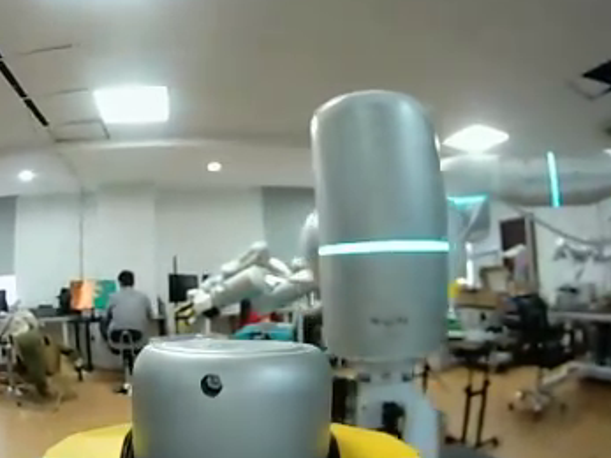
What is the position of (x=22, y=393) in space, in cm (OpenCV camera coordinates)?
(-281.7, 163.7, 268.7)

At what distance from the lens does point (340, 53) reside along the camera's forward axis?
2.462 metres

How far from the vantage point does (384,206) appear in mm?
240

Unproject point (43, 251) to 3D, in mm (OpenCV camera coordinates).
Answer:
(-3463, 222, 4081)

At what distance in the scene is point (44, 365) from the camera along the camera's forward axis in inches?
100.79

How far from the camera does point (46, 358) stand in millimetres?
2573

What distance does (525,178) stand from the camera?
1.985 ft

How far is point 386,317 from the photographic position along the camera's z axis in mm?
232

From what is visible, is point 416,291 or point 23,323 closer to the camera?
point 416,291

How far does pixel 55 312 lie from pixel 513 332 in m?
5.090

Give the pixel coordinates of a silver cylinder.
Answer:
(229, 416)

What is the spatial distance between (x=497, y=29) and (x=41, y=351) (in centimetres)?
440.1

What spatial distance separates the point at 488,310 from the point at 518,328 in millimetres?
839

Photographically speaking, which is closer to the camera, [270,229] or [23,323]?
[23,323]

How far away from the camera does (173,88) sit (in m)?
2.695

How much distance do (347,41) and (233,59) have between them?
0.801 m

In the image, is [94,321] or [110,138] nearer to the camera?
[110,138]

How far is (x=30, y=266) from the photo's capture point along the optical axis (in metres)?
3.984
